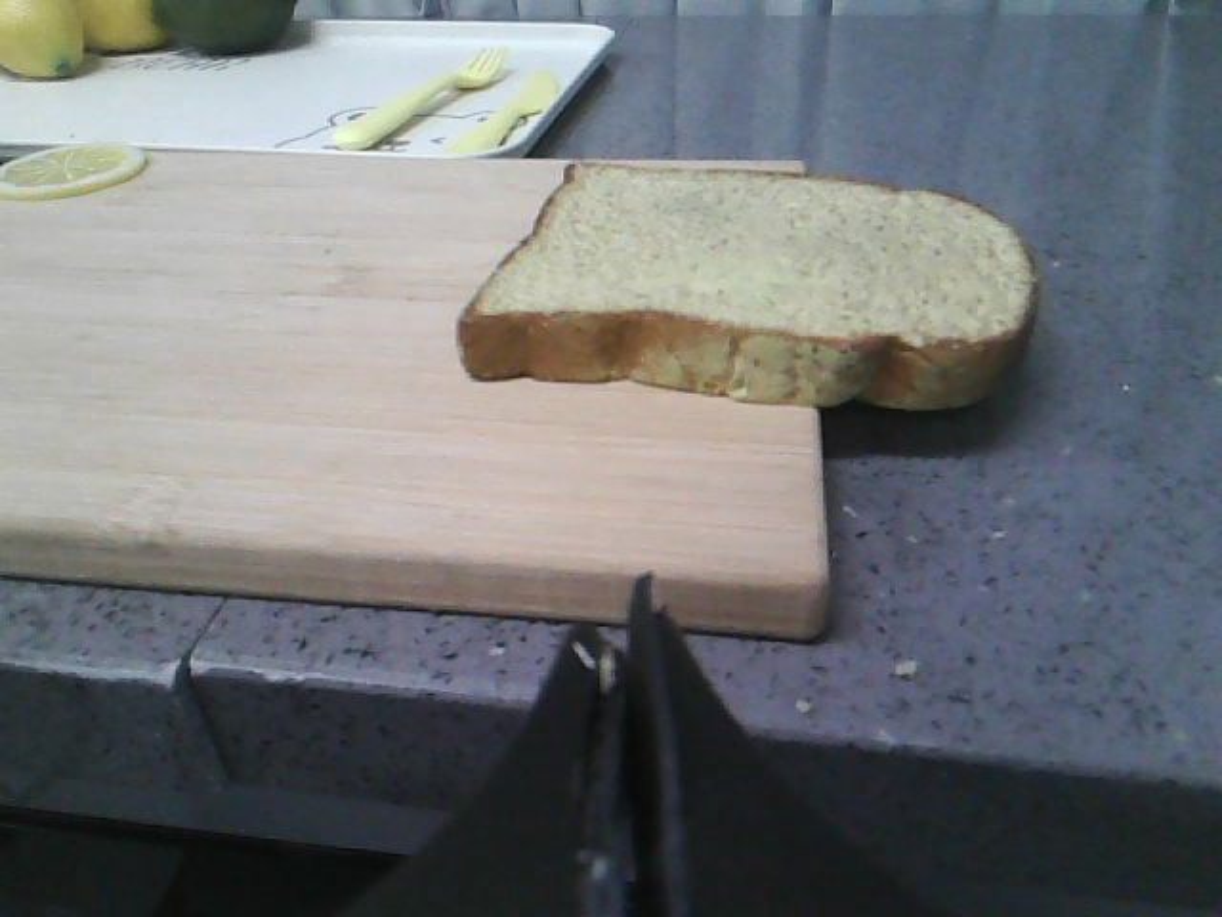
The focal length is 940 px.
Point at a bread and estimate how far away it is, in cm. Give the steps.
Pixel: (774, 287)
Opposite edges: (498, 264), (1033, 310)
Size in pixels = √((1033 - 498)² + (310 - 264)²) = 537 px
True size ≈ 14.0 cm
Distance from the camera = focal length × true size / size in pixels = 940 × 14.0 / 537 = 24.5 cm
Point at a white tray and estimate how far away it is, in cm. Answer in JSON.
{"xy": [163, 100], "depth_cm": 53.1}
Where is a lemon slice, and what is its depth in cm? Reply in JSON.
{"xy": [90, 167], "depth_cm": 38.4}
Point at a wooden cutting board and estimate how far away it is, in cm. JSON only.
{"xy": [243, 411], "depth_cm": 23.5}
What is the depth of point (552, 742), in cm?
8.5
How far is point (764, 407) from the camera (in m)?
0.23
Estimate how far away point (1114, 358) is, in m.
0.28
